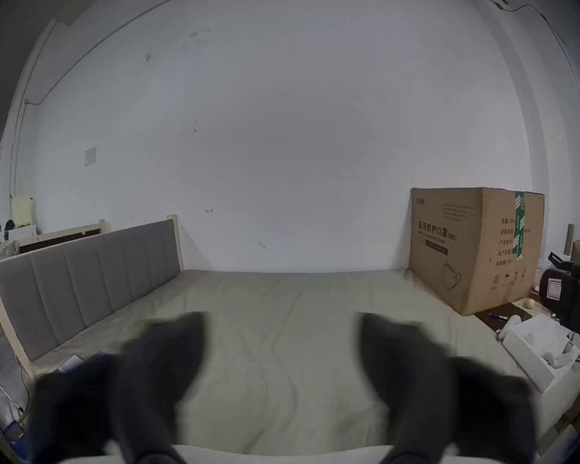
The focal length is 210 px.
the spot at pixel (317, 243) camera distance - 1.224 m.
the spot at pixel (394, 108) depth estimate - 1.025 m.
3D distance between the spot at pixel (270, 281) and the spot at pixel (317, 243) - 0.351 m.
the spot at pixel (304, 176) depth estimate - 1.164 m.
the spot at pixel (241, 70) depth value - 1.072 m.
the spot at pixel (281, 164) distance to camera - 1.164 m.
